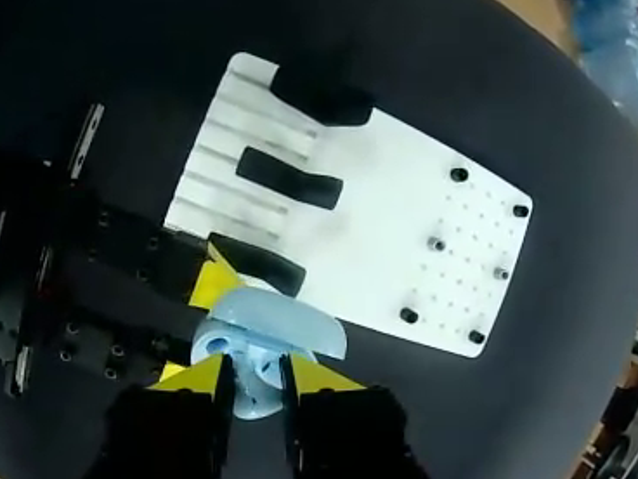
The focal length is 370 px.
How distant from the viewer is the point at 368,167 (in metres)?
0.27

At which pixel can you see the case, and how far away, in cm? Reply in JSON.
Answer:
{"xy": [267, 327], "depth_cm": 11.5}

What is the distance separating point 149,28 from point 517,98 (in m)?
0.34

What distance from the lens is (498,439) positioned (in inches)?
13.59

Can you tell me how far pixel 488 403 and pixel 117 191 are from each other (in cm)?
39.9

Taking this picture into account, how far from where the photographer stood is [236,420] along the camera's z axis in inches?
10.73

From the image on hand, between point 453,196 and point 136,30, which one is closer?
point 136,30

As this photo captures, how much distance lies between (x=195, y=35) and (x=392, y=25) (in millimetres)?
163

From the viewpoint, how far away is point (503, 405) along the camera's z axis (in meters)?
0.34

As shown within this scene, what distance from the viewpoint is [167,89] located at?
23.4 centimetres

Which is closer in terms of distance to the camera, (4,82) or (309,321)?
(309,321)

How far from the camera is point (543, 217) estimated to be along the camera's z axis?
324 mm

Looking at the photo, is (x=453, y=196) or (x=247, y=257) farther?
(x=453, y=196)

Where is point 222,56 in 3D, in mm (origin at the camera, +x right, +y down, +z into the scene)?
(-68, -136, 241)

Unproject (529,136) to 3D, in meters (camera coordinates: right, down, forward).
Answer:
(0.213, -0.098, 0.312)

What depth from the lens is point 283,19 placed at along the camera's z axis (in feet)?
0.82

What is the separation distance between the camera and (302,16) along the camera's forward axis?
0.25 meters

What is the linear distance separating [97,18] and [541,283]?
47.7 cm

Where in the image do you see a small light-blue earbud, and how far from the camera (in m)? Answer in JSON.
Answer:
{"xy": [253, 386], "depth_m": 0.123}
